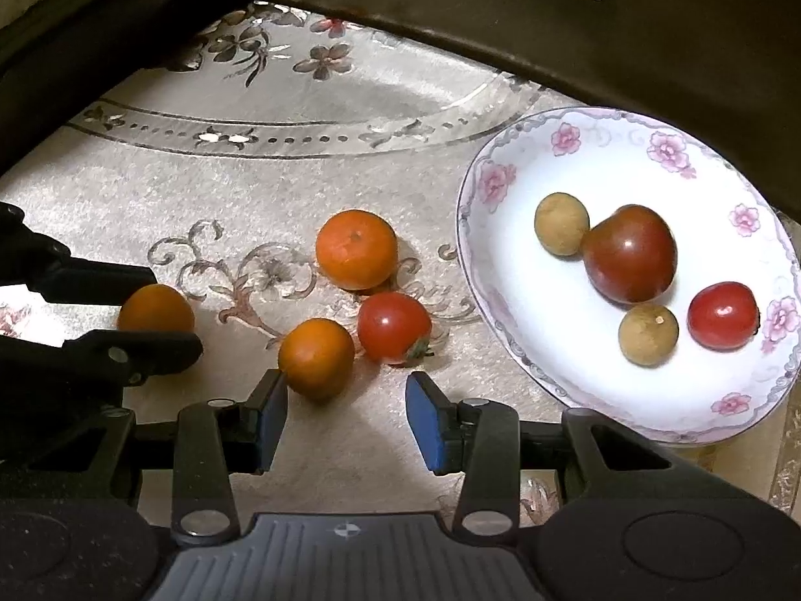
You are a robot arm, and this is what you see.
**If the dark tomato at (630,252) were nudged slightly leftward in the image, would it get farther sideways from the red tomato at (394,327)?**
no

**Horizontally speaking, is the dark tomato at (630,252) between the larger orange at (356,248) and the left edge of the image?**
no

